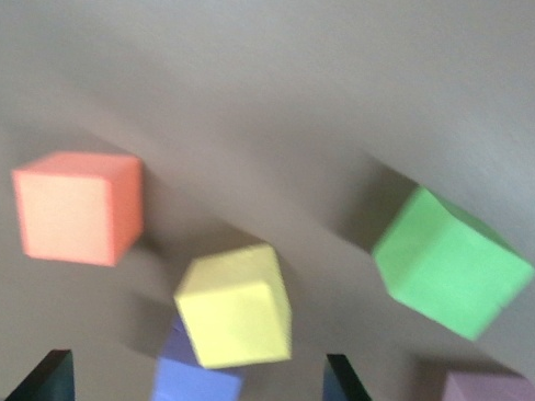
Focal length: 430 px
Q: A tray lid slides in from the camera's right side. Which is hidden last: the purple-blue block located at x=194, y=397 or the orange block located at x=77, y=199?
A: The orange block
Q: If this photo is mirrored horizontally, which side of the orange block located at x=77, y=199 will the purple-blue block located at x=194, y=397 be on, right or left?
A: Left
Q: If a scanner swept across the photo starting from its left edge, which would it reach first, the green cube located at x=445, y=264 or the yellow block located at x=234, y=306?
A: The yellow block
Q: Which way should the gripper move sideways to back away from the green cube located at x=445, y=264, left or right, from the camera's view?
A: Left
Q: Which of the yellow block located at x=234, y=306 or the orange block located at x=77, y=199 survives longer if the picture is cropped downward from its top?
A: The yellow block
